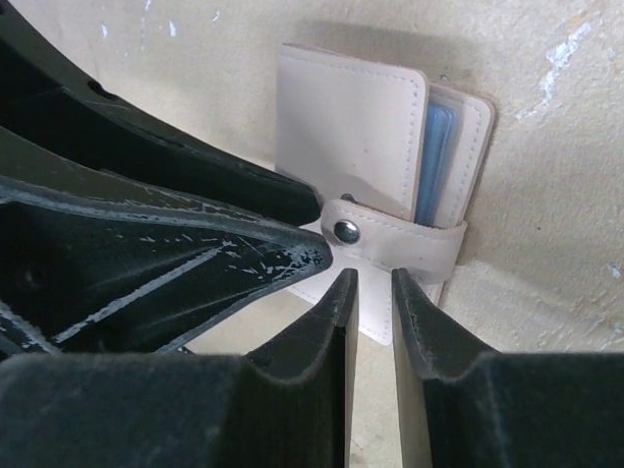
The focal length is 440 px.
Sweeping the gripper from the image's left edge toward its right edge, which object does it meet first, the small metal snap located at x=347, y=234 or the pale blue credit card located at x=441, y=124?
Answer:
The small metal snap
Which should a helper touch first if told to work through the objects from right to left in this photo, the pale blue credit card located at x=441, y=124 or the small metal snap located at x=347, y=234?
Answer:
The pale blue credit card
